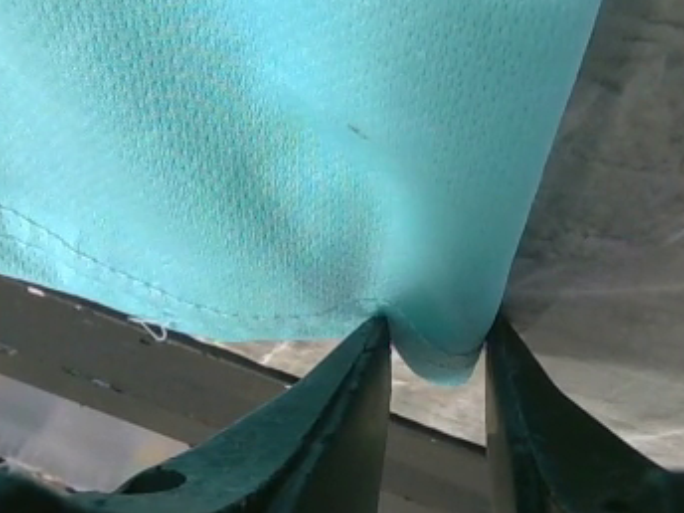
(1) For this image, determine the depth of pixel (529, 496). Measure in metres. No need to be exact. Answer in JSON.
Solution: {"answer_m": 0.07}
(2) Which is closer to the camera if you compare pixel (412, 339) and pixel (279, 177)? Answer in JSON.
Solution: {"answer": "pixel (279, 177)"}
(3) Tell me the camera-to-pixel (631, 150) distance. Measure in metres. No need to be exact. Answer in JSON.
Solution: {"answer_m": 0.09}
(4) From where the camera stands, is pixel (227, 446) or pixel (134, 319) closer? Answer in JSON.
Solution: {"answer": "pixel (227, 446)"}
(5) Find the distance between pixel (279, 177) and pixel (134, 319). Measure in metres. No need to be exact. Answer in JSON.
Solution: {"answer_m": 0.13}
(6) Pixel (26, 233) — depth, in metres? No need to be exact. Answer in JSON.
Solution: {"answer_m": 0.15}
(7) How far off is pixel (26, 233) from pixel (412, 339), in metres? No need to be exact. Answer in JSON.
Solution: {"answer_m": 0.07}
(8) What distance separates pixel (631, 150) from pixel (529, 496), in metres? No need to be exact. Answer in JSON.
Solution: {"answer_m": 0.05}
